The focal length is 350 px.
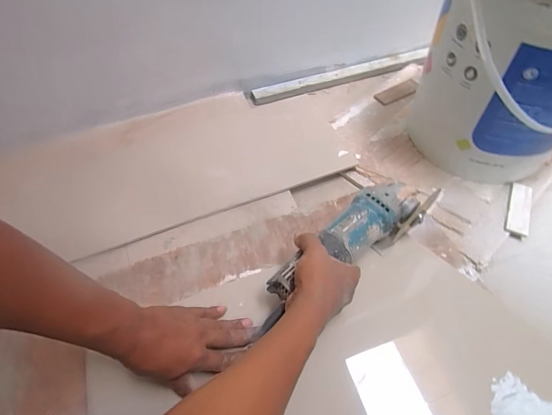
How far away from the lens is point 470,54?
0.491 metres

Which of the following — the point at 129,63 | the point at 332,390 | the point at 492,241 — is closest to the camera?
the point at 492,241

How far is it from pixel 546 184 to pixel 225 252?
571 millimetres

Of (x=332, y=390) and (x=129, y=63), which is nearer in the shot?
(x=129, y=63)

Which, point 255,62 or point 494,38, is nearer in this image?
point 494,38

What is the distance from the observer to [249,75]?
77.5 cm

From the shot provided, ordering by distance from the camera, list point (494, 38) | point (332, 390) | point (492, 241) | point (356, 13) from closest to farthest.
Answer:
point (494, 38) < point (492, 241) < point (356, 13) < point (332, 390)

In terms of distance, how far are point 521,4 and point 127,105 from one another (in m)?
0.673

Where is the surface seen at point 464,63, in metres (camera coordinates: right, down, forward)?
(0.268, -0.204, 0.503)

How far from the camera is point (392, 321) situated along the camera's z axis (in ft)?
7.835

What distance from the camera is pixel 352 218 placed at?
464 mm

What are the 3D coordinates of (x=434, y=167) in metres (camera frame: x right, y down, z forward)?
(0.288, -0.073, 0.645)

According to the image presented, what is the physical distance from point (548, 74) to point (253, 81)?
532 mm

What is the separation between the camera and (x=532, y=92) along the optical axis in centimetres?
47.0

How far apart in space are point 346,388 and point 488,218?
2208 mm

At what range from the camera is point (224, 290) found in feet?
1.677

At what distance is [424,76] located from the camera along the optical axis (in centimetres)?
71.9

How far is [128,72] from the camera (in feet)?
2.137

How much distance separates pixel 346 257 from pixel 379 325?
219.7cm

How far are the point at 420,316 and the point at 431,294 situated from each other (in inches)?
6.51

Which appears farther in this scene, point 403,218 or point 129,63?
point 129,63

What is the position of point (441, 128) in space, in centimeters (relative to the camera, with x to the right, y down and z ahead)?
(31.0, -14.7, 66.5)

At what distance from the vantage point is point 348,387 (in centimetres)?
240.6
